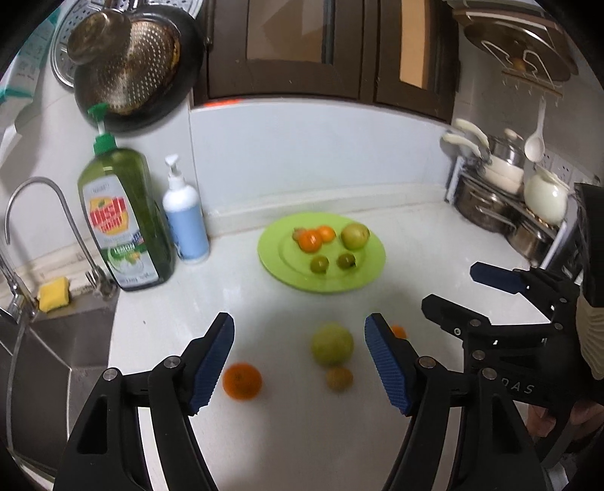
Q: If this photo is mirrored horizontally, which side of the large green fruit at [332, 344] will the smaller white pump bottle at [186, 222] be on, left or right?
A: right
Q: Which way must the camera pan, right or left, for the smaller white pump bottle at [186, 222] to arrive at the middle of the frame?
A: left
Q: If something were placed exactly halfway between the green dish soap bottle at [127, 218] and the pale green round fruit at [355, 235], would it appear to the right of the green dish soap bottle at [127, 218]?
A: yes
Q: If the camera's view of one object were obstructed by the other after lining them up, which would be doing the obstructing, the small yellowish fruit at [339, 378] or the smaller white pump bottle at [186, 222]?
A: the small yellowish fruit
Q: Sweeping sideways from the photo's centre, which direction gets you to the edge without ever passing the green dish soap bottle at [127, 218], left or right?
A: right
